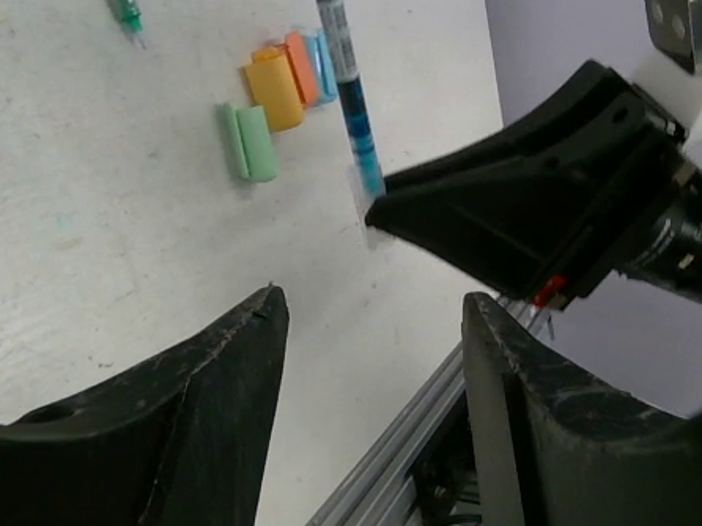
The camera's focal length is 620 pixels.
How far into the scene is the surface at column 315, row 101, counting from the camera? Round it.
37 centimeters.
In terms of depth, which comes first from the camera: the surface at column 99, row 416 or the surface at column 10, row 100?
The surface at column 99, row 416.
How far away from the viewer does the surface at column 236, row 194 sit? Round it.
34 centimeters.
